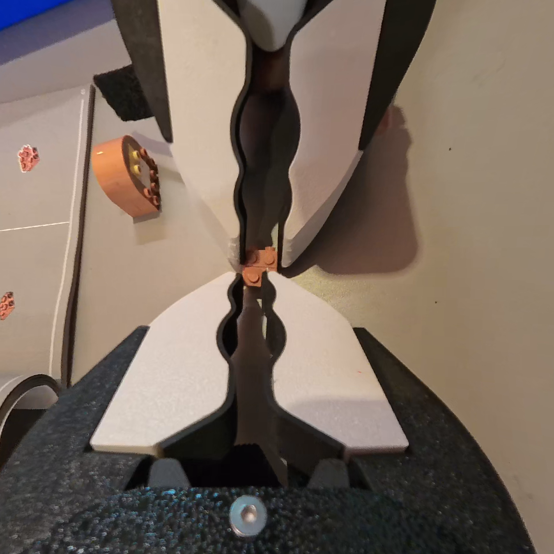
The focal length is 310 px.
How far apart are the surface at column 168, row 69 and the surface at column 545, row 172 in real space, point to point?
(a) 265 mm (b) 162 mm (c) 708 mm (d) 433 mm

b

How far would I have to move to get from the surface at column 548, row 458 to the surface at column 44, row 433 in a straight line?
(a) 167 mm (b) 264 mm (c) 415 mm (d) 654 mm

a

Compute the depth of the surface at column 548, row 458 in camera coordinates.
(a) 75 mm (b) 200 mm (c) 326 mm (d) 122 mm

d

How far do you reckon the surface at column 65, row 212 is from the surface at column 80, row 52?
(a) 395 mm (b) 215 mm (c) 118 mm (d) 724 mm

c

